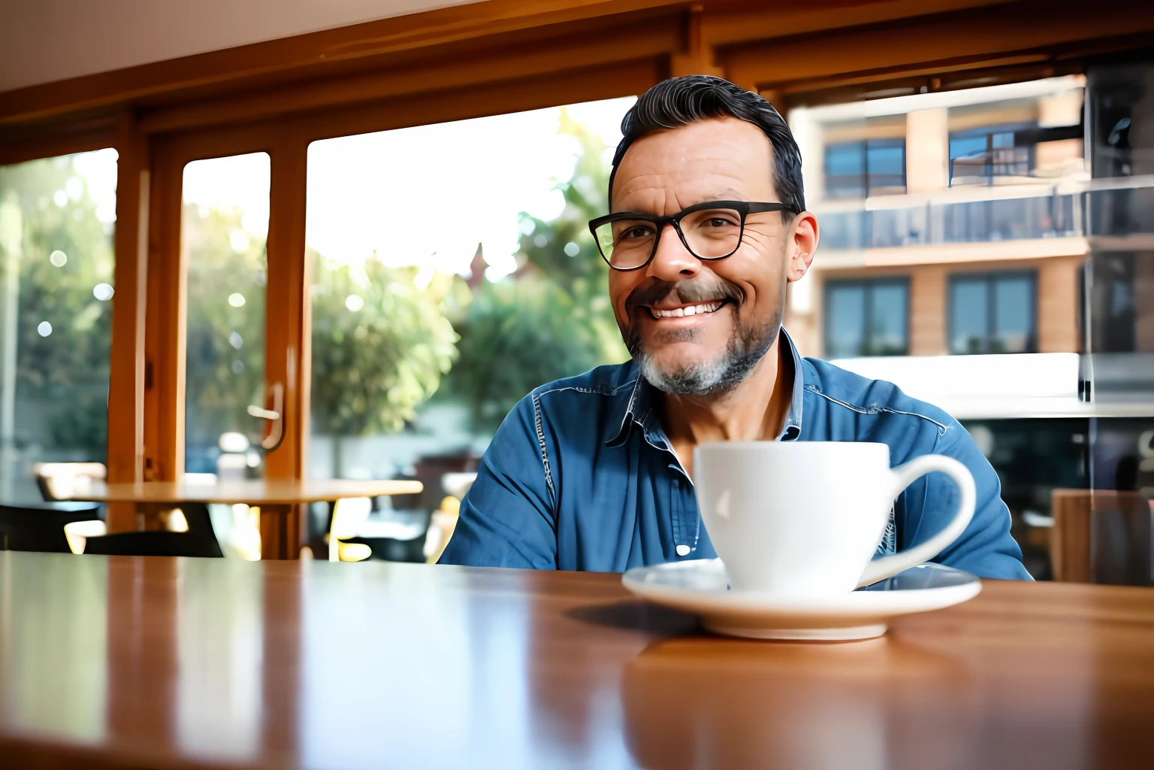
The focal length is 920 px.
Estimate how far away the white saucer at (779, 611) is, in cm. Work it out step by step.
Edge pixels: (624, 586), (979, 593)
Physical size ≈ 14.7 cm
Size in pixels = √((979 − 624)² + (593 − 586)²) = 355 px
Distance from the camera = focal length × physical size ÷ size in pixels = 920 × 14.7 ÷ 355 = 38.1 cm
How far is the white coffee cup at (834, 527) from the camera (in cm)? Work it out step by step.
Edge pixels: (696, 498), (976, 498)
Physical size ≈ 12.8 cm
Size in pixels = 976 − 696 = 280 px
Distance from the camera = focal length × physical size ÷ size in pixels = 920 × 12.8 ÷ 280 = 42.1 cm
